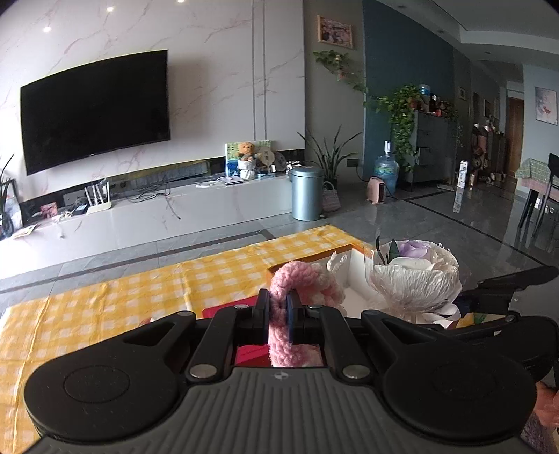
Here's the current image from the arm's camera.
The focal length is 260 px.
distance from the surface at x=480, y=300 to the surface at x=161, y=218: 1.8m
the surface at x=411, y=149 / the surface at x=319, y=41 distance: 1.5m
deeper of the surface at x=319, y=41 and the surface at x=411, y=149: The surface at x=411, y=149
